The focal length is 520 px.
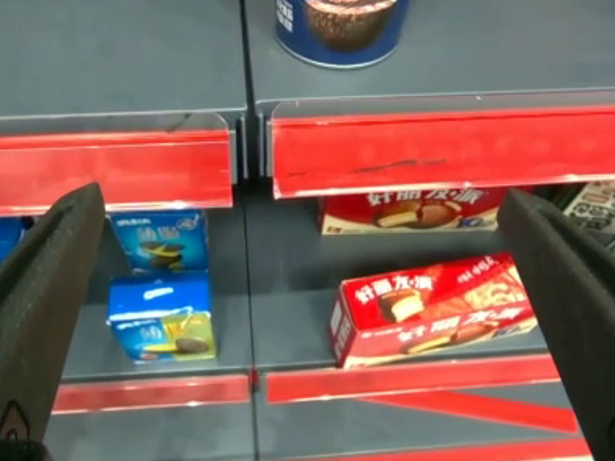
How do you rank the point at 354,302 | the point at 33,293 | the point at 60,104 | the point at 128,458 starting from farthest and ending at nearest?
the point at 128,458, the point at 354,302, the point at 60,104, the point at 33,293

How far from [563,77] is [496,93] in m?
0.036

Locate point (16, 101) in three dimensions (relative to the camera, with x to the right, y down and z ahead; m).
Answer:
(-0.141, -0.063, 0.237)

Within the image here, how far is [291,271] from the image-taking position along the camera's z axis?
1.994 feet

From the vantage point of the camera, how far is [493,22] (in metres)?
0.271

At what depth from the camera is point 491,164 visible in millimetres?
255

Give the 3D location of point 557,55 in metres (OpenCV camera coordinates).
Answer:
(0.123, -0.087, 0.261)

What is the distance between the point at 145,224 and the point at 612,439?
0.470 meters

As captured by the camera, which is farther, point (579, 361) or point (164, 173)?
point (164, 173)

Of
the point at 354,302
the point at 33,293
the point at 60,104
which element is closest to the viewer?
the point at 33,293

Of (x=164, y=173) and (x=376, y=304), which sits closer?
(x=164, y=173)

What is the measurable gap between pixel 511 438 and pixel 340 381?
0.436 metres

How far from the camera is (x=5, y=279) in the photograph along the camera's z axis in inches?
3.54

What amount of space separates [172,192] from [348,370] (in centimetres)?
37.1

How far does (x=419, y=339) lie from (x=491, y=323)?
77mm

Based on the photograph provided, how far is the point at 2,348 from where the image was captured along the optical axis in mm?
78

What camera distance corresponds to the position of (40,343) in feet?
0.290

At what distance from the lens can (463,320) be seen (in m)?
0.509

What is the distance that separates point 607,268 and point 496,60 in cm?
18.4

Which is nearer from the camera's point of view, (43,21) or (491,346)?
(43,21)

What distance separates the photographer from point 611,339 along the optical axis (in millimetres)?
89

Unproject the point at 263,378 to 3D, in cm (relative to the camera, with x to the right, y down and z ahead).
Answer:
(-4.7, 15.7, 54.8)

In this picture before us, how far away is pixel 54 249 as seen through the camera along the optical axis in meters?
0.099
